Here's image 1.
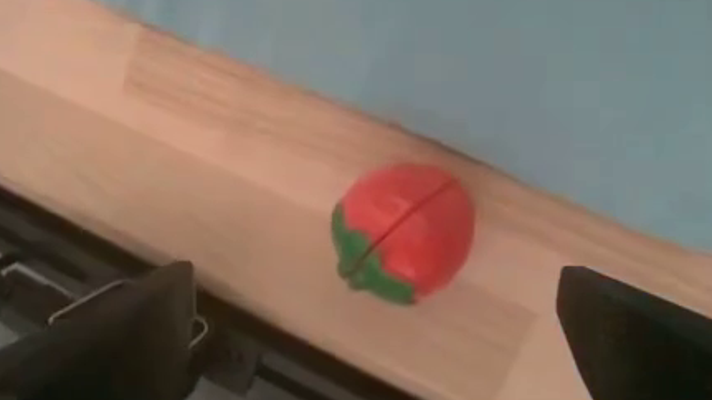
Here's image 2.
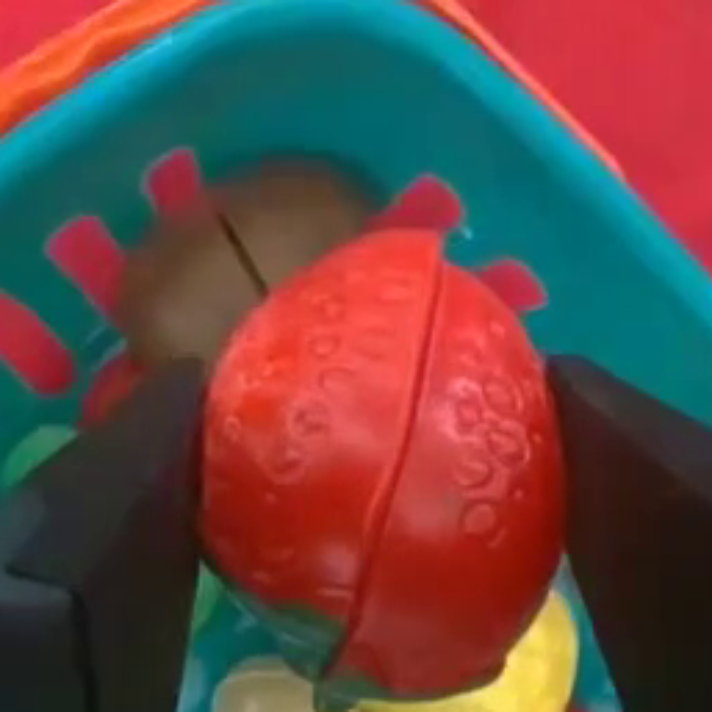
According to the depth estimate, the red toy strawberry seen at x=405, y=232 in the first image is 6 inches from the camera.
